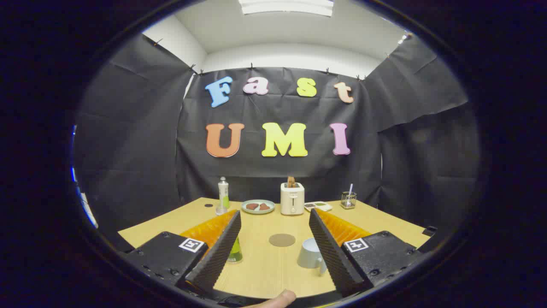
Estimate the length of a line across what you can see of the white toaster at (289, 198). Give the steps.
Physical span ≈ 12.3 cm
Endpoints: (280, 198), (304, 198)
Span in the image = 304 − 280 = 24 px
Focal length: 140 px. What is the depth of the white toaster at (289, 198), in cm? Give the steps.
Depth = focal length × physical span / span in the image = 140 × 12.3 / 24 = 71.8 cm
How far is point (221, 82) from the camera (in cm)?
108.7
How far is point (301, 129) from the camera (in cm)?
109.4
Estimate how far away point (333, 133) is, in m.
1.086
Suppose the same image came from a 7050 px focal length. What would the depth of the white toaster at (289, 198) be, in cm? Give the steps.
Depth = focal length × physical span / span in the image = 7050 × 12.3 / 24 = 3613.1 cm
